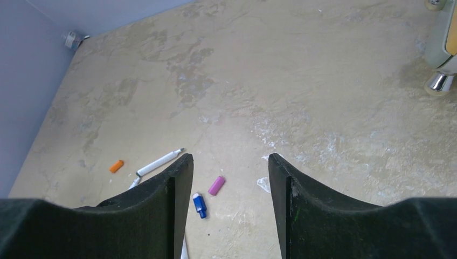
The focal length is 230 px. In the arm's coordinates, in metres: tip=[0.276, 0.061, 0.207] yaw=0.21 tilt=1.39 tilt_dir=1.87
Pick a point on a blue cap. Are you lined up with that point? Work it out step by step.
Blue cap: pixel (199, 205)
Going straight down, the gripper lands at: (298, 204)
Gap right in the picture ~ -0.147 m
Gap up in the picture ~ 0.009 m
Picture right, in the arm's axes = (cos(yaw), sin(yaw)) = (cos(0.21), sin(0.21)) = (0.978, 0.208)
Picture up, in the arm's axes = (-sin(yaw), cos(yaw)) = (-0.208, 0.978)
Move = gap right * picture right + gap up * picture up = -0.147 * (0.978, 0.208) + 0.009 * (-0.208, 0.978) = (-0.146, -0.022) m
Target = tip + move = (0.276, 0.061) + (-0.146, -0.022) = (0.130, 0.039) m
Length of the move = sqrt((-0.146)**2 + (-0.022)**2) = 0.148 m
Lined up (within 0.02 m)? 0.148 >= 0.02, so no
